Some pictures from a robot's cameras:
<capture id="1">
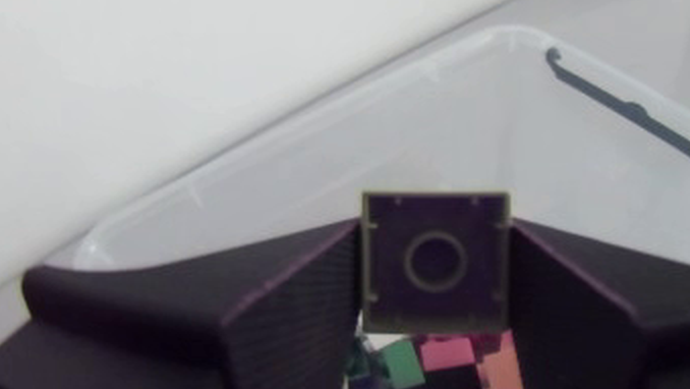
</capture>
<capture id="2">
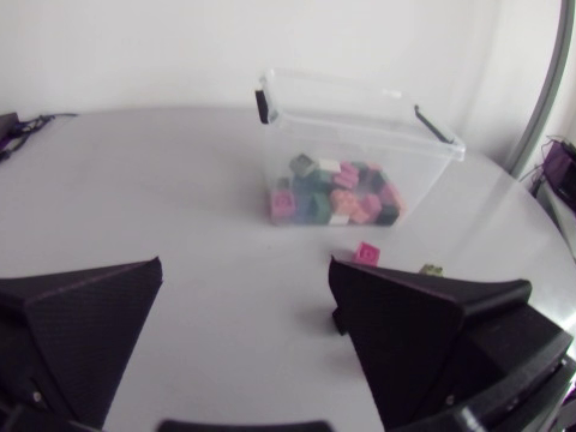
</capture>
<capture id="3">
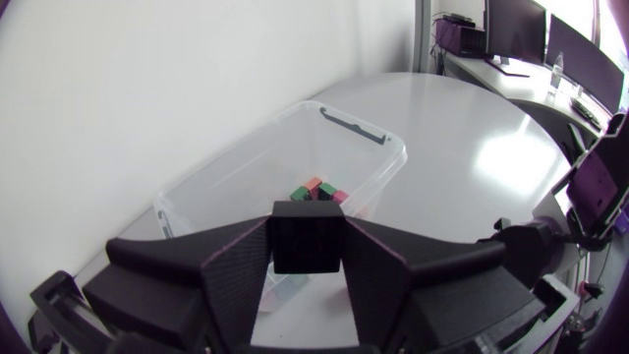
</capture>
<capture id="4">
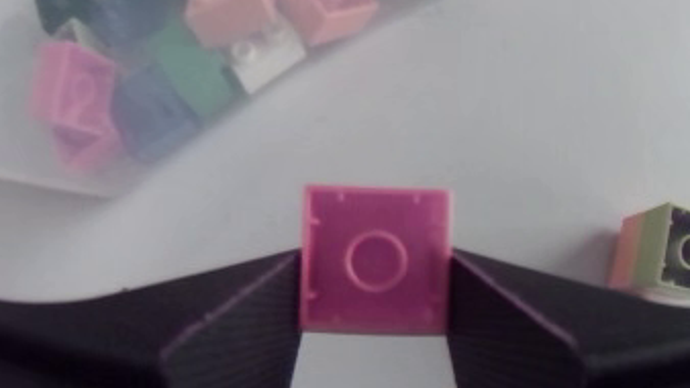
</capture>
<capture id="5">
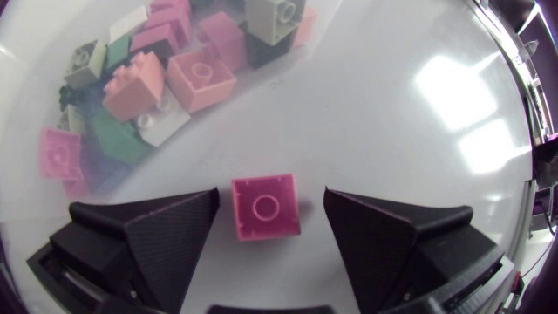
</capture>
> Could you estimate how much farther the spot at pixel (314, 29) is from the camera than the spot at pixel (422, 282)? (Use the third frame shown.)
59.0 cm
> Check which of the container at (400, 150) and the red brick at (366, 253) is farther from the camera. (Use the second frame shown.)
The red brick
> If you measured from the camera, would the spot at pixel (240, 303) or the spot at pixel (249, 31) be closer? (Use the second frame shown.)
The spot at pixel (240, 303)
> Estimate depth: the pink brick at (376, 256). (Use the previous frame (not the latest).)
9.6 cm
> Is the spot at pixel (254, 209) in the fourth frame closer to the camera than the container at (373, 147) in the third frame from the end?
Yes
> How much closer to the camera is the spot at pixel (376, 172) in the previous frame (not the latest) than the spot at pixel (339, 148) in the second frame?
9.9 cm
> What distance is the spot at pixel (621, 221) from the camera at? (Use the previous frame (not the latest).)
18.0 cm
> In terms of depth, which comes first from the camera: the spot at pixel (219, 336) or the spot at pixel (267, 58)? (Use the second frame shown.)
The spot at pixel (219, 336)
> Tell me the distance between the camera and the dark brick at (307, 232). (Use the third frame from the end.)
9.4 cm
